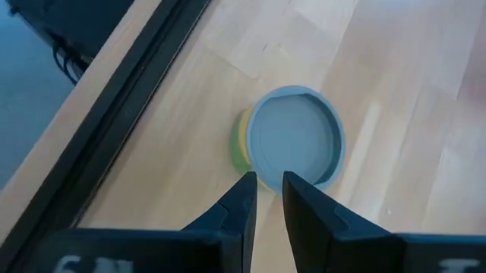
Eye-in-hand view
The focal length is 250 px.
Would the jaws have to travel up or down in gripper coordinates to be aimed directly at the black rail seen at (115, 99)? Go up.
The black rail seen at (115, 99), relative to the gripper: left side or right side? Should be left.
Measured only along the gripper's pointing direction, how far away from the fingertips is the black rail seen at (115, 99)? About 2.4 cm along the axis.
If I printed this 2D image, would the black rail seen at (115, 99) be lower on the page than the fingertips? No.
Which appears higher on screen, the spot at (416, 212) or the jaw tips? The jaw tips are higher in the photo.
